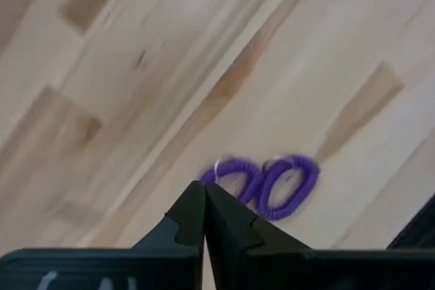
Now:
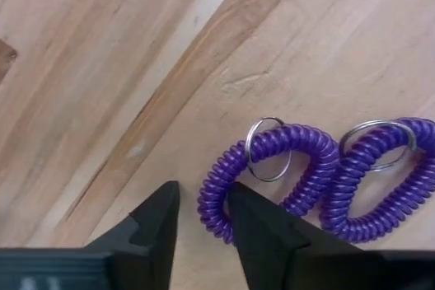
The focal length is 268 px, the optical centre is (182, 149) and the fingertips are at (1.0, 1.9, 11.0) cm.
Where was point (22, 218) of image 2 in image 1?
[95, 210]
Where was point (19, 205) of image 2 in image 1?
[96, 201]
